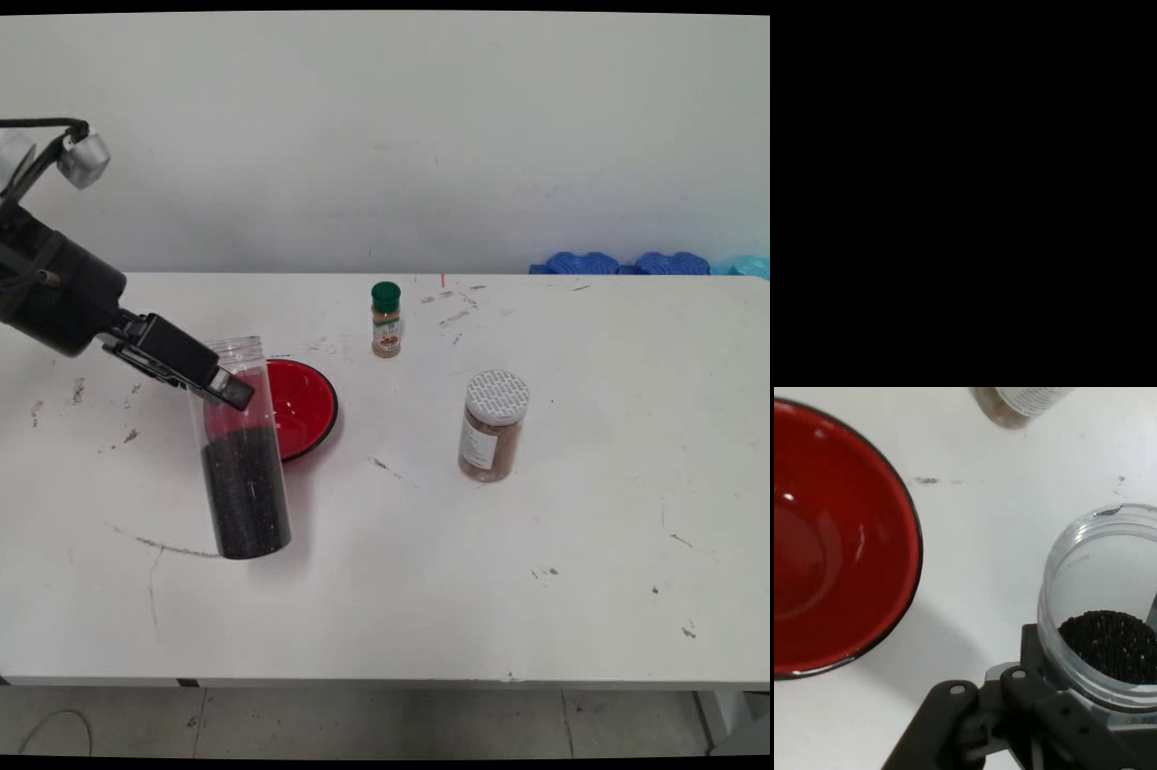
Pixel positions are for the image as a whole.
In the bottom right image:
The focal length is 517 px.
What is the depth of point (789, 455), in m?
0.307
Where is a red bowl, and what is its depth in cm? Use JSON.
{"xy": [820, 540], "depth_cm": 33.3}
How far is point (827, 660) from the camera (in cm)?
27.3
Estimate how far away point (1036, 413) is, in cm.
43.0
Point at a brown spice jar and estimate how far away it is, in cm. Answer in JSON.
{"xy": [1018, 399], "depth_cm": 41.4}
